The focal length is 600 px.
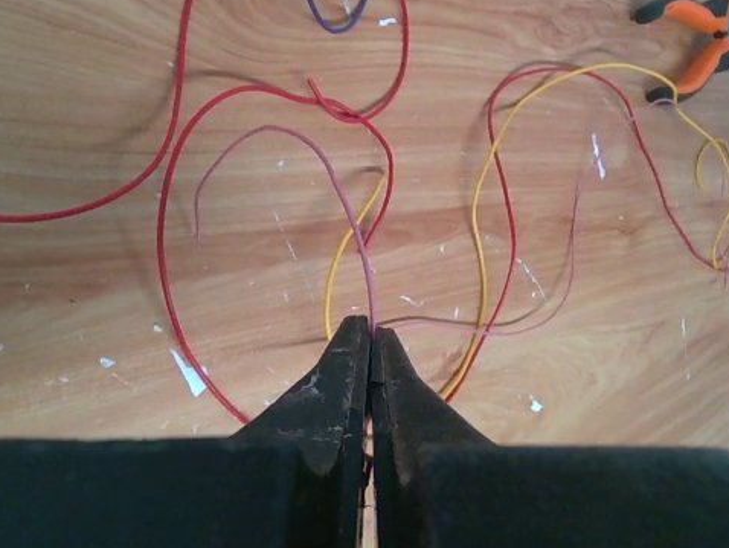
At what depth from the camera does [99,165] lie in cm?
18.0

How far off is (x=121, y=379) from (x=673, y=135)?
36.6 centimetres

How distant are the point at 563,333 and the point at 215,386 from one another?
193 millimetres

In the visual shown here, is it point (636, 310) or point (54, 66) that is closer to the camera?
point (54, 66)

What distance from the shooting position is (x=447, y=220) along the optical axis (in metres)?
0.265

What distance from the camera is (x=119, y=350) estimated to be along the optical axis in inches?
7.23

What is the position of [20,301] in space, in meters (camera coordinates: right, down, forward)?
(-0.097, 0.008, 0.168)

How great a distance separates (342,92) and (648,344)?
0.256 meters

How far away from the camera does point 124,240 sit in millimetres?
184

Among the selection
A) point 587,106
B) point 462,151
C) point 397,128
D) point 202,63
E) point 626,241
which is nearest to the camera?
point 202,63

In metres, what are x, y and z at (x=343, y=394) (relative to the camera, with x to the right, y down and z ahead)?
(-0.003, 0.020, 0.098)

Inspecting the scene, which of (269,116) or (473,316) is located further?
(473,316)

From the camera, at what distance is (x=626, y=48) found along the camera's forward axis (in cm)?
35.3

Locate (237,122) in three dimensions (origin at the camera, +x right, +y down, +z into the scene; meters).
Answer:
(-0.044, -0.052, 0.206)

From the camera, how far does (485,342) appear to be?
28.0 centimetres

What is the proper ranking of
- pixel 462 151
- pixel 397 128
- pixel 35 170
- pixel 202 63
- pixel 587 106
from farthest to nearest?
pixel 587 106 > pixel 462 151 > pixel 397 128 > pixel 202 63 > pixel 35 170

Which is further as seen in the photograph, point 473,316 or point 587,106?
point 587,106

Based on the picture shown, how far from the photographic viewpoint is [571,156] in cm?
31.9

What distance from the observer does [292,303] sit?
0.719 feet

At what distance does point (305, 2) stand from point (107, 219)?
110mm

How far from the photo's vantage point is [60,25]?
0.567ft

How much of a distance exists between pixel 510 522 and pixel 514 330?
10.55 inches

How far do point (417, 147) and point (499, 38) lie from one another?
8.0 centimetres
